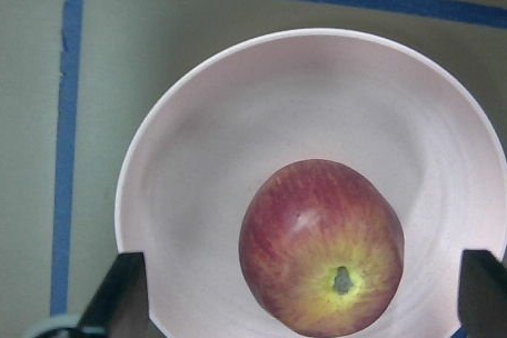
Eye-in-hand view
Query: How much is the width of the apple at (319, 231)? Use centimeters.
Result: I'd estimate 7.5 cm.
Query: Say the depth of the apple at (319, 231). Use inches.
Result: 8.3 in or so.
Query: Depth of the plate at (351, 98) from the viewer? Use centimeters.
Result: I'd estimate 26.2 cm.
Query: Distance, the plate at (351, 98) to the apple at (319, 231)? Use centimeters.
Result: Close to 8.0 cm.
